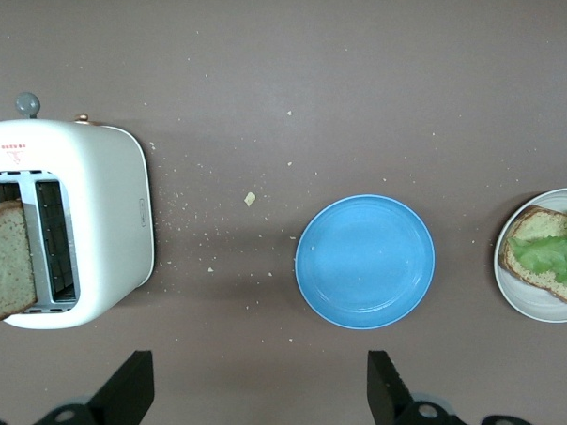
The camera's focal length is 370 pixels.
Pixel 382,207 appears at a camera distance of 51.4 cm.
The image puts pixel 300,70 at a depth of 49.9 cm.
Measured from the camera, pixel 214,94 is 50.4 cm away.
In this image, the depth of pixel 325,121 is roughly 50.9 cm.
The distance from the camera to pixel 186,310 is 54.9 cm.
